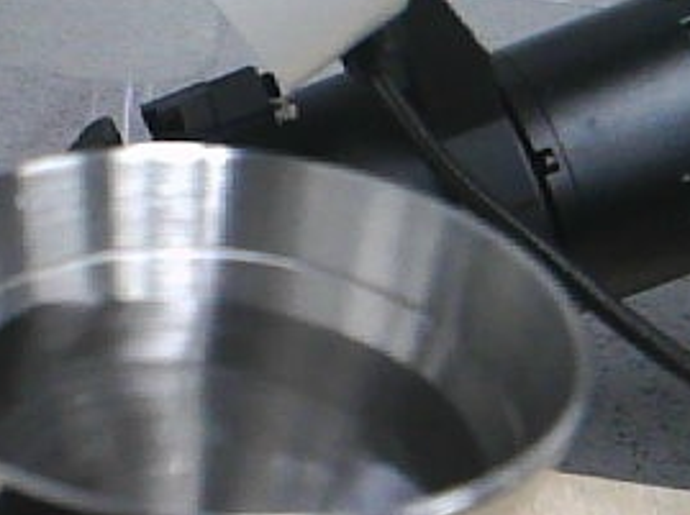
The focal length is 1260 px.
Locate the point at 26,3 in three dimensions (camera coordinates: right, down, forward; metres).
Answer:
(-0.159, -0.128, 0.621)

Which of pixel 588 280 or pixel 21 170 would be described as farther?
pixel 588 280

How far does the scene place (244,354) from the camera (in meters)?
0.11

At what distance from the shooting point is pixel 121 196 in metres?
0.10

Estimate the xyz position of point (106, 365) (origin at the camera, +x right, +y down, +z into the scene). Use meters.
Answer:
(-0.020, 0.009, 0.103)

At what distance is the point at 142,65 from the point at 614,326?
1.171 ft

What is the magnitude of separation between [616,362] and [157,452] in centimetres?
30.8

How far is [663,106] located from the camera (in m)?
0.25

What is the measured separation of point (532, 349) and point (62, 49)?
51.6 cm

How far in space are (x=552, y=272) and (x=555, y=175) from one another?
18mm

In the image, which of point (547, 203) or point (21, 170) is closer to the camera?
point (21, 170)

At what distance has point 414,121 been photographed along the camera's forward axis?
0.24 meters

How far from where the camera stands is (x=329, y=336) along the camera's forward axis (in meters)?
0.10

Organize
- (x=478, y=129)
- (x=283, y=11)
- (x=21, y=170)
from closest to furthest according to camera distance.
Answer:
(x=21, y=170) < (x=283, y=11) < (x=478, y=129)

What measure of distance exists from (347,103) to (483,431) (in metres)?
0.17

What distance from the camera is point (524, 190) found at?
243 millimetres

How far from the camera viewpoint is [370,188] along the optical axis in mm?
99

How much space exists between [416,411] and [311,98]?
164 mm

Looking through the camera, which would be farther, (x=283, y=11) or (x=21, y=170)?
(x=283, y=11)

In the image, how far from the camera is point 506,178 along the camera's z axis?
243mm

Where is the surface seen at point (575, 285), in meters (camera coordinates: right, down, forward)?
(0.043, 0.005, 0.248)

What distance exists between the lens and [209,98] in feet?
0.88

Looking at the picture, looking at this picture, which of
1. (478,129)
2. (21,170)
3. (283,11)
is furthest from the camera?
(478,129)
